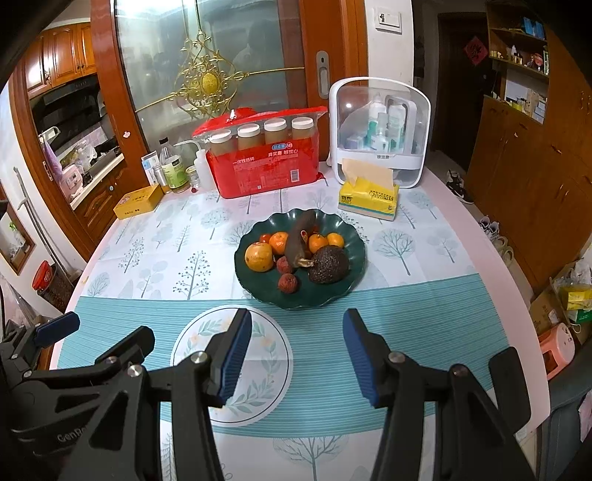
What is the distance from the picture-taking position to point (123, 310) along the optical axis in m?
0.37

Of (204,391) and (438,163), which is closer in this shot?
(204,391)

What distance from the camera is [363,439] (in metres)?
0.21

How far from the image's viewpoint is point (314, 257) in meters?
0.37

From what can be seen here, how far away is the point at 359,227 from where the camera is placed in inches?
18.85

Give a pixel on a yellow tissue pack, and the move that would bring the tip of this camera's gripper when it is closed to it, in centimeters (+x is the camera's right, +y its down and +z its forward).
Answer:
(370,199), offset (16.0, -15.7, 34.2)

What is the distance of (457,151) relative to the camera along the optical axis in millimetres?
2082

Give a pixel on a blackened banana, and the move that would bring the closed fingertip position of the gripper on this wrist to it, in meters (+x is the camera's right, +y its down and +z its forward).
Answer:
(298, 241), offset (0.001, -0.059, 0.250)

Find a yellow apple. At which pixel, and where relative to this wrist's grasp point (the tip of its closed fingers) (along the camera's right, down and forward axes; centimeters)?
[258, 255], offset (-6.6, -3.4, 25.2)

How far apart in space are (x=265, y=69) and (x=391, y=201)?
549 millimetres

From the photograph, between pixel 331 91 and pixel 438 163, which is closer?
pixel 331 91

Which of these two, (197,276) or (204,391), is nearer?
(204,391)

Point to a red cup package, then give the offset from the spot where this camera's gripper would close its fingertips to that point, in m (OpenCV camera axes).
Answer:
[266, 166], offset (-0.079, -0.259, 0.411)

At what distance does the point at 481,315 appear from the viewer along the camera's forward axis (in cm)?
30.1

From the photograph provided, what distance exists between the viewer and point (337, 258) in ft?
1.16

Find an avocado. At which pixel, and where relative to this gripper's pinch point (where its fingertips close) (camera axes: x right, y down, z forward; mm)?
(328, 264), offset (48, -21, 222)

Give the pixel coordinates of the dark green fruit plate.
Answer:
[319,294]

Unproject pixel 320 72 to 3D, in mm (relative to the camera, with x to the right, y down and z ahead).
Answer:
(72, -545, 513)

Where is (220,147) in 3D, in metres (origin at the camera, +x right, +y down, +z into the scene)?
(-0.182, -0.254, 0.472)

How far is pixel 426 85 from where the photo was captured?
1.88 meters

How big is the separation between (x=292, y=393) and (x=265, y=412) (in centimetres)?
4.8

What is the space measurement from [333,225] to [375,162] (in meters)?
0.21

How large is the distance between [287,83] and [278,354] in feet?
2.41
